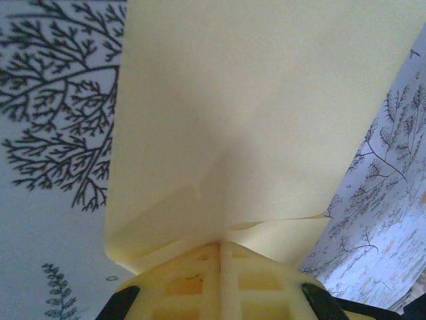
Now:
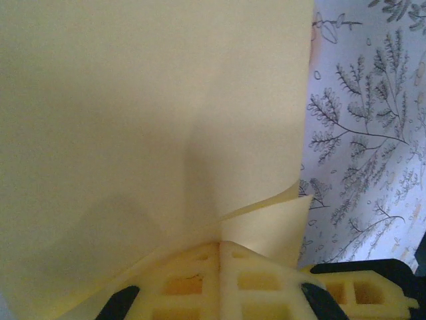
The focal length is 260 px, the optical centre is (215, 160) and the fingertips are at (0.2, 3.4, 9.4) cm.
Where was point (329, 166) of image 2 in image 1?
[347, 180]
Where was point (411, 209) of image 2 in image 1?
[386, 243]
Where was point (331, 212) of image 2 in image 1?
[333, 224]
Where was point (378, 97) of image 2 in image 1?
[404, 130]
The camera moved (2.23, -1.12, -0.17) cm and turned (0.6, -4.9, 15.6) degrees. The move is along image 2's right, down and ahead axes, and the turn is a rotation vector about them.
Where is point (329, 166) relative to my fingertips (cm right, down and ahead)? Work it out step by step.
Match in image 1: (347, 180)
Lens distortion: small
With the camera's turn undone = (347, 180) rotated by (-0.6, 4.9, -15.6) degrees = (377, 143)
Disparity in x = 377 − 329 = 48 px
Pixels from centre = 377 − 215 = 162 px
Depth = (focal length × move right − pixels from centre × move ahead) ÷ disparity = (260 × 2.23 − 162 × (-0.17)) ÷ 48 = (579.8 − (-27.54)) ÷ 48 = 607.34 ÷ 48 = 12.7 cm
Right of the camera = (x − centre x) × depth ÷ focal length = (329 − 215) × 12.7 ÷ 260 = 5.6 cm
Down from the camera = (y − centre y) × depth ÷ focal length = (166 − 160) × 12.7 ÷ 260 = 0.3 cm
From the fingertips = (right, down, depth) − fingertips = (5.6, 0.3, 12.7) − (0.2, 3.4, 9.4) = (5.4, -3.1, 3.3) cm
Between the fingers? no
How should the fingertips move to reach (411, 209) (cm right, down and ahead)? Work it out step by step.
Match in image 1: (386, 243)
Lens distortion: small
With the camera's turn undone = (386, 243) rotated by (-0.6, 4.9, -15.6) degrees = (438, 196)
Disparity in x = 438 − 411 = 27 px
Pixels from centre = 438 − 215 = 223 px
Depth = (focal length × move right − pixels from centre × move ahead) ÷ disparity = (260 × 2.23 − 223 × (-0.17)) ÷ 27 = (579.8 − (-37.91)) ÷ 27 = 617.71 ÷ 27 = 22.9 cm
Right of the camera ≈ 17.5 cm
Down from the camera ≈ 4.4 cm
From the fingertips = (right, down, depth) − fingertips = (17.5, 4.4, 22.9) − (0.2, 3.4, 9.4) = (17.3, 1.0, 13.5) cm
Between the fingers? no
